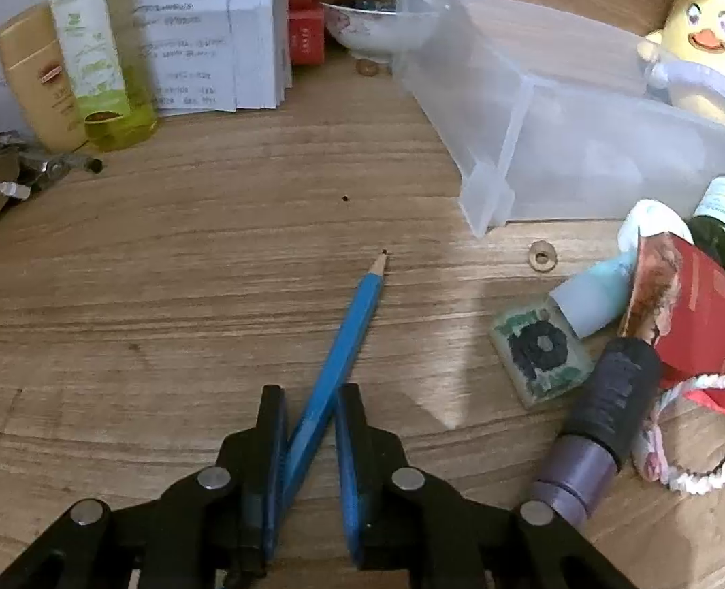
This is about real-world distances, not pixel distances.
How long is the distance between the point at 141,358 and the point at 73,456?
0.148 ft

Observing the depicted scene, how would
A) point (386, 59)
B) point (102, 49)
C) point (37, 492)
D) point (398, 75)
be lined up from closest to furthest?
point (37, 492), point (102, 49), point (398, 75), point (386, 59)

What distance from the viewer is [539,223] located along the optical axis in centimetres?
19.4

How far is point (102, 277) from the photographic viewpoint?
0.513 feet

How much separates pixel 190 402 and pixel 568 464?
4.71 inches

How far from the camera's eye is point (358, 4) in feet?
0.82

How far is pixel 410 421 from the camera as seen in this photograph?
0.427 feet

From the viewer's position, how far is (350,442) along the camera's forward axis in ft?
0.31

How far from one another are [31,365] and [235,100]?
191 mm

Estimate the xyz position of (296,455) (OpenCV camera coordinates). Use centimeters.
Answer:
(-1.8, 4.7, 11.4)

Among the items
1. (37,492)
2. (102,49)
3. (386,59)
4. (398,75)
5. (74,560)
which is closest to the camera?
(74,560)

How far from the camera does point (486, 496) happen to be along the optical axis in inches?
4.56

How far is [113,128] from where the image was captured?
8.09 inches

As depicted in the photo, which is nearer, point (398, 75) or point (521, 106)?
point (521, 106)

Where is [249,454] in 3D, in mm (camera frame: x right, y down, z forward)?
(-24, 35, 85)

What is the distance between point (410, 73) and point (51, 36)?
0.22m

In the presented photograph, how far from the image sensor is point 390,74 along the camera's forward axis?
28.9 cm

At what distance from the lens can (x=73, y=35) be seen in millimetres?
153

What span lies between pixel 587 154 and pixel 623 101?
0.03 metres

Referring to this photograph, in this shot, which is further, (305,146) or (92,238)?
(305,146)

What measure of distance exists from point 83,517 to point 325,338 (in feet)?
0.33

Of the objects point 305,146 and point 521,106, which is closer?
point 521,106

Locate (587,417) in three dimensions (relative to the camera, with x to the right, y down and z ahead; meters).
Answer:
(0.069, 0.036, 0.110)
